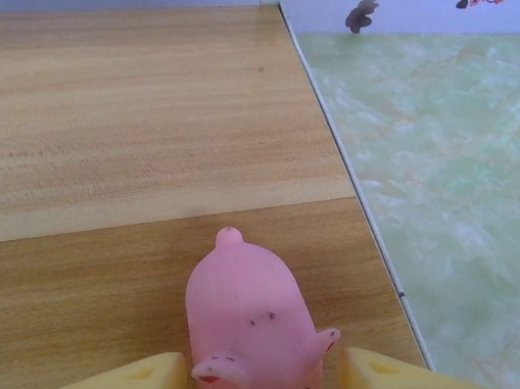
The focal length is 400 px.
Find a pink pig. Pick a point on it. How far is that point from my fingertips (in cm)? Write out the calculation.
Where the fingertips would meet: pixel (262, 369), depth ≈ 9.3 cm
Pink pig: pixel (257, 348), depth ≈ 8.2 cm
Forward = object depth - fingertip depth = 8.2 - 9.3 = -1.1 cm
Right of the fingertips ≈ -0.1 cm
Down from the fingertips ≈ -0.9 cm
Straight-line distance = √(forward² + right² + down²) = √((-1.1)² + (-0.1)² + (-0.9)²) = 1.4 cm
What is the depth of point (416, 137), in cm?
39.0
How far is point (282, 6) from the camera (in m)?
0.205
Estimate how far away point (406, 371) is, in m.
0.077
